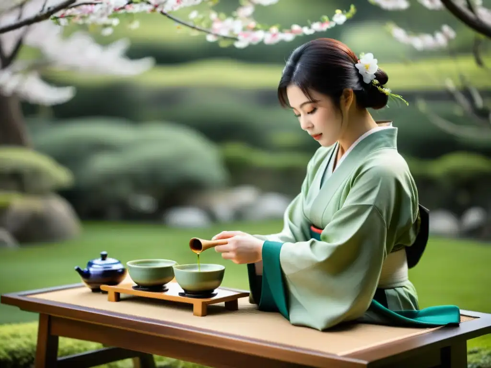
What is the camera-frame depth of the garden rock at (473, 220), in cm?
1337.5
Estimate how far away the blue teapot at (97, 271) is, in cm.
501.2
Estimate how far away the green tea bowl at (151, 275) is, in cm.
461.3
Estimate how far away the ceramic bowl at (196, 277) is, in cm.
431.2
